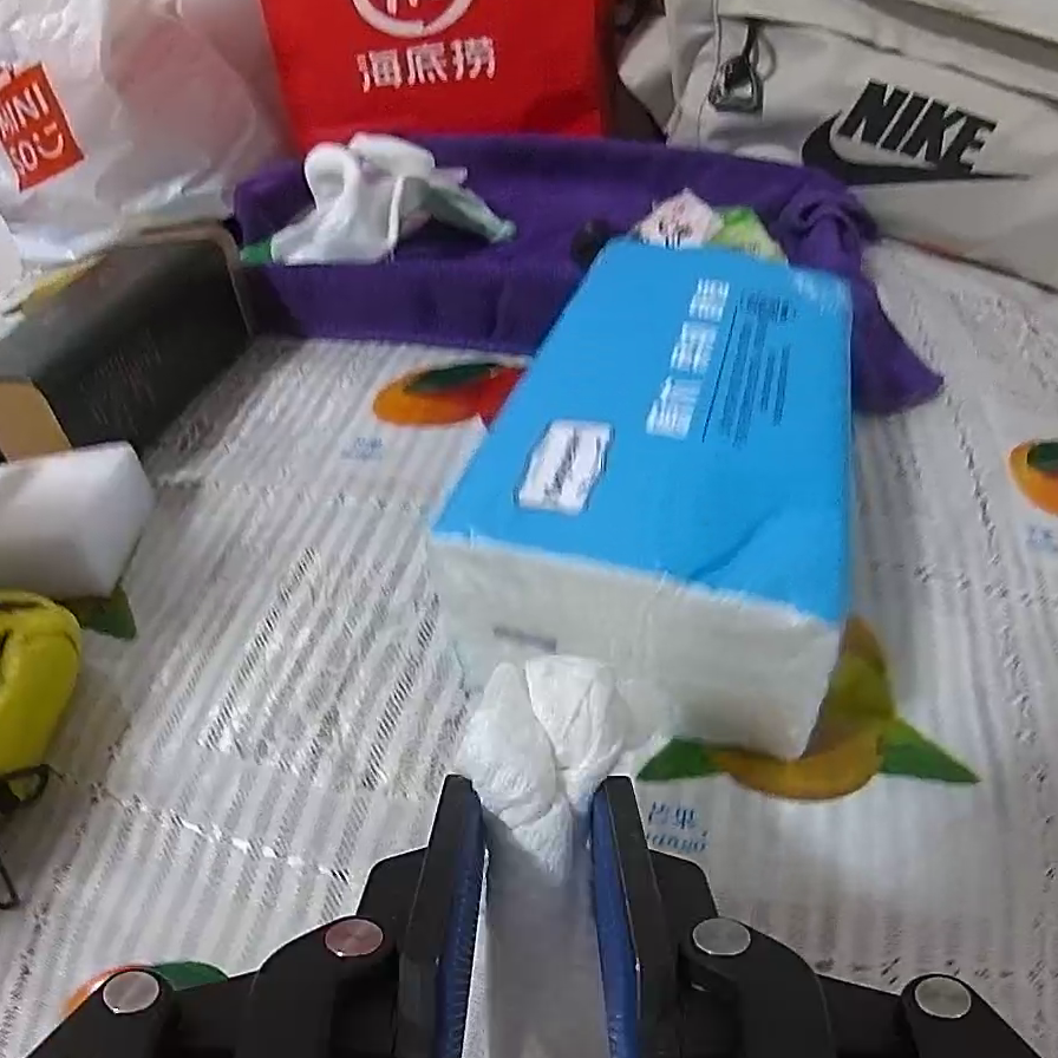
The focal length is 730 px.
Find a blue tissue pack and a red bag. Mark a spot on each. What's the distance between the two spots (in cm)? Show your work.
Blue tissue pack: pixel (650, 510), depth ≈ 14.5 cm
Red bag: pixel (472, 31), depth ≈ 35.8 cm
Gap in the image plane ≈ 36.1 cm
Depth gap = 35.8 - 14.5 = 21.3 cm
Straight-line distance = √(gap in the image plane² + depth gap²) = √(36.1² + 21.3²) = 41.9 cm
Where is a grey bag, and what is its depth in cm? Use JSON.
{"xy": [984, 143], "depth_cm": 29.7}
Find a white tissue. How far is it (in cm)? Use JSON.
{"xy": [557, 724], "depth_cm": 12.6}
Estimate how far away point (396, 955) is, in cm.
7.3
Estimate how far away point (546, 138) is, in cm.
39.4
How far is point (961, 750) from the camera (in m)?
0.166
